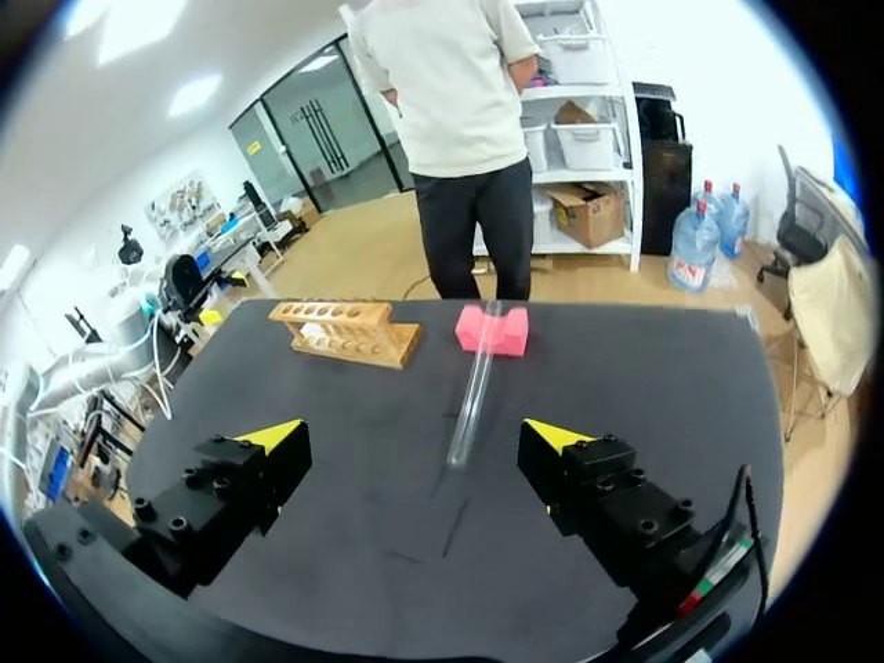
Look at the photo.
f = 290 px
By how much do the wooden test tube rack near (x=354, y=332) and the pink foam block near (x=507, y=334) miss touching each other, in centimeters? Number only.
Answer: 7
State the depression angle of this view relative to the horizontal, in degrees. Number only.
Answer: 44
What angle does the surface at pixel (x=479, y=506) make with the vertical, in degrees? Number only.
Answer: 90
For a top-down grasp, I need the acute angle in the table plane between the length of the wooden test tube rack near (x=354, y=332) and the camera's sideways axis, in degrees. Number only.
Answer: 18
